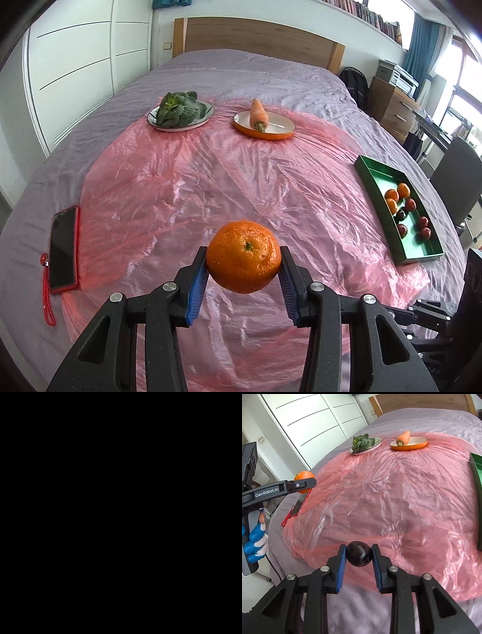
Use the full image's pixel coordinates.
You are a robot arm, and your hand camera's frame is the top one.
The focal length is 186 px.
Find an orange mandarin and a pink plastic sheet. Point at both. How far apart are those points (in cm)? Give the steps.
Orange mandarin: at (243, 257), depth ≈ 9.4 cm
Pink plastic sheet: at (211, 181), depth ≈ 30.8 cm
Gap across the image ≈ 8.4 cm
Depth gap = 30.8 − 9.4 = 21.4 cm
Total distance = √(gap across the image² + depth gap²) = √(8.4² + 21.4²) = 23.0 cm
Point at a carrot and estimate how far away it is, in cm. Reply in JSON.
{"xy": [259, 116], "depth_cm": 42.3}
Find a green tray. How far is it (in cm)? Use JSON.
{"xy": [370, 178], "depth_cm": 35.9}
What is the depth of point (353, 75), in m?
1.216
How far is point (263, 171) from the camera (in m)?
0.340
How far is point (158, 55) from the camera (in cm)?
123.5
